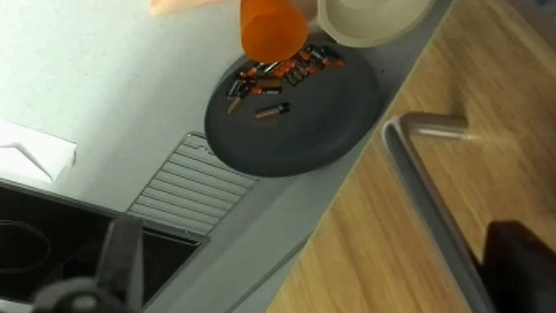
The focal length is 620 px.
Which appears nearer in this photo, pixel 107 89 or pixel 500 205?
pixel 500 205

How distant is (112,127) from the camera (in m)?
0.889

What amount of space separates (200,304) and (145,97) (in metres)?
0.498

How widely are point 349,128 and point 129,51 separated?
0.361 m

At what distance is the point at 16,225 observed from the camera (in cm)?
99.3

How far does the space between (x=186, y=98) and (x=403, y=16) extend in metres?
0.309

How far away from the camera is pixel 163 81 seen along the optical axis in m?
0.849

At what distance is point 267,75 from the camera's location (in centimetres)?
87.4

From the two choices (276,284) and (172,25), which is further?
(276,284)

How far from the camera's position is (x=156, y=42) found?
800 millimetres

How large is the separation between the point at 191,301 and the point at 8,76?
61.7 cm

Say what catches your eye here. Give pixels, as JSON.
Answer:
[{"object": "bent metal handle", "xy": [445, 223]}]

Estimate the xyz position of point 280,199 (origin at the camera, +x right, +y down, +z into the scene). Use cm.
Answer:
(0.1, 7.5, 109.7)

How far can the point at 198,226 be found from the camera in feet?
3.625

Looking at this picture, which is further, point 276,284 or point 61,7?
point 276,284

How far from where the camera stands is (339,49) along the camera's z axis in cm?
87.8

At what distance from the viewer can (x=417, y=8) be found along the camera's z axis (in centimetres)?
84.5

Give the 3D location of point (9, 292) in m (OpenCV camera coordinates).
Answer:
(-0.507, 0.258, 1.121)
